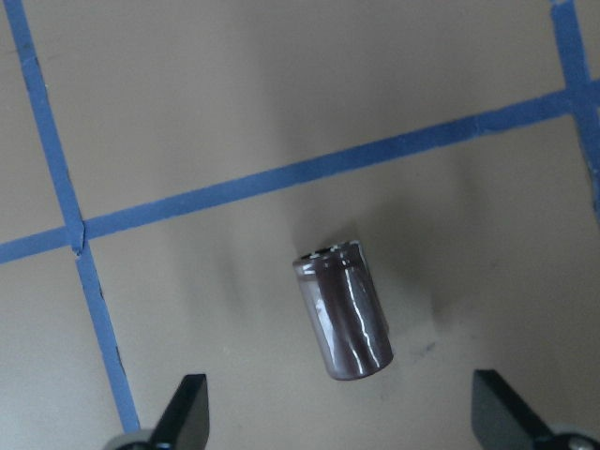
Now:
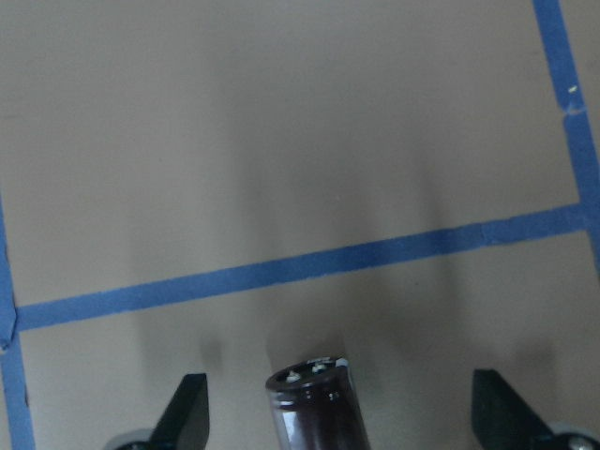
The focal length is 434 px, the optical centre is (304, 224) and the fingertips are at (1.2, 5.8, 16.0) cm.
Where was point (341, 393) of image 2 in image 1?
[354, 265]
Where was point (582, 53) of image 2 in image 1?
out of view
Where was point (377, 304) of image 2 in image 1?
[384, 194]
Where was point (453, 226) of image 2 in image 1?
[449, 120]
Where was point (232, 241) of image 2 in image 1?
[256, 150]
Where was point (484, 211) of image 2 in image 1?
[477, 105]
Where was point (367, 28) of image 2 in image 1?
out of view
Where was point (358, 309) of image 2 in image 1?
[368, 200]
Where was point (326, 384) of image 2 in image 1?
[341, 257]
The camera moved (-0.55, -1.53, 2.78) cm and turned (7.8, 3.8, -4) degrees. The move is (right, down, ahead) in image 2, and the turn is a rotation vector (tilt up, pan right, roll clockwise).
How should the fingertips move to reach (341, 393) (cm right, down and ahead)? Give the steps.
In image 1: (354, 265)
Lens distortion: small
Without the rotation = (354, 265) rotated by (-7.8, -3.8, 4) degrees = (321, 328)
Disparity in y = 328 − 393 = -65 px
Pixels from centre = 328 − 224 = 104 px
Depth = (focal length × move down − pixels from centre × move ahead) ÷ disparity = (434 × (-1.53) − 104 × 2.78) ÷ (-65) = (-664.02 − 289.12) ÷ (-65) = -953.14 ÷ (-65) = 14.7 cm
Right of the camera = (x − centre x) × depth ÷ focal length = (341 − 304) × 14.7 ÷ 434 = 1.3 cm
Down from the camera = (y − centre y) × depth ÷ focal length = (393 − 224) × 14.7 ÷ 434 = 5.7 cm
Offset = (right, down, depth) − fingertips = (1.3, 5.7, 14.7) − (1.2, 5.8, 16.0) = (0.1, -0.1, -1.3) cm
Would the fingertips close on that exact spot? yes
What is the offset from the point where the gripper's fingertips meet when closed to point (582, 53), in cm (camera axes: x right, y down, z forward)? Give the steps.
In image 1: out of view, so can't triangulate
Depth ≈ 16.8 cm
Right of the camera = (x − centre x) × depth ÷ focal length = (582 − 304) × 16.8 ÷ 434 = 10.8 cm
Down from the camera = (y − centre y) × depth ÷ focal length = (53 − 224) × 16.8 ÷ 434 = -6.6 cm
Offset = (right, down, depth) − fingertips = (10.8, -6.6, 16.8) − (1.2, 5.8, 16.0) = (9.6, -12.4, 0.8) cm
Would the fingertips close on that exact spot? no
